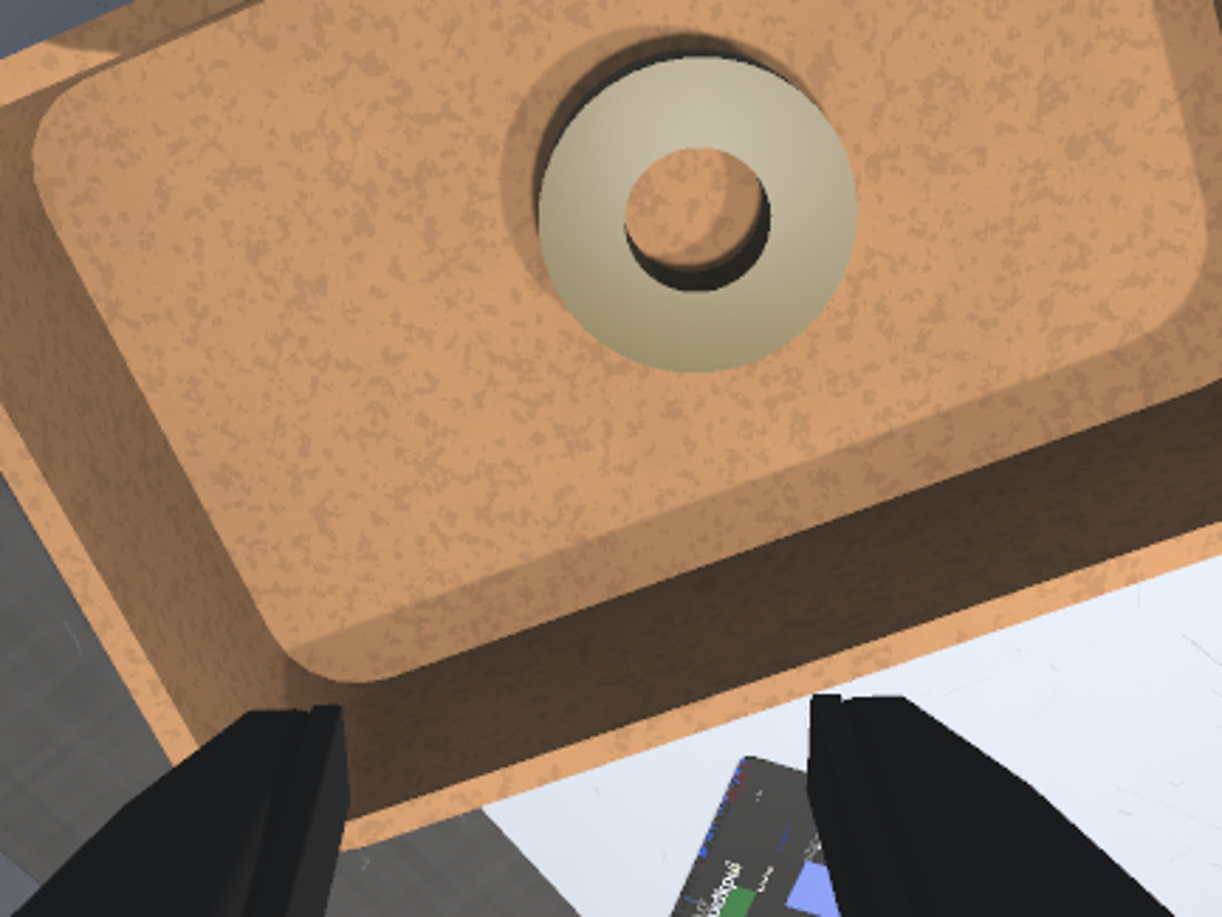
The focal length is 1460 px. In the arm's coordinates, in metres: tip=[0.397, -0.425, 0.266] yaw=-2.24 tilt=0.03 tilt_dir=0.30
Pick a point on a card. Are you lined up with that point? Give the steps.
Card: at (754, 915)
Going straight down, the gripper lands at: (589, 174)
Offset right in the picture ≈ 0.044 m
Offset up in the picture ≈ -0.212 m
Picture right, in the arm's axes = (cos(yaw), sin(yaw)) = (cos(-2.24), sin(-2.24)) = (-0.620, -0.784)
Picture up, in the arm's axes = (-sin(yaw), cos(yaw)) = (0.784, -0.620)
Move = offset right × picture right + offset up × picture up = 0.044 × (-0.620, -0.784) + (-0.212) × (0.784, -0.620) = (-0.193, 0.097) m
Goal = tip + move = (0.397, -0.425) + (-0.193, 0.097) = (0.204, -0.328) m
Distance to move = √((-0.193)² + 0.097²) = 0.216 m
Lined up (within 0.02 m)? 0.216 ≥ 0.02, so no
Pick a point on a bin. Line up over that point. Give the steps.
Bin: at (585, 529)
Going straight down, the gripper lands at: (589, 174)
Offset right in the picture ≈ -0.001 m
Offset up in the picture ≈ -0.092 m
Picture right, in the arm's axes = (cos(yaw), sin(yaw)) = (cos(-2.24), sin(-2.24)) = (-0.620, -0.784)
Picture up, in the arm's axes = (-sin(yaw), cos(yaw)) = (0.784, -0.620)
Move = offset right × picture right + offset up × picture up = -0.001 × (-0.620, -0.784) + (-0.092) × (0.784, -0.620) = (-0.072, 0.058) m
Goal = tip + move = (0.397, -0.425) + (-0.072, 0.058) = (0.325, -0.367) m
Distance to move = √((-0.072)² + 0.058²) = 0.092 m
Lined up to begin with (within 0.02 m)? 0.092 ≥ 0.02, so no
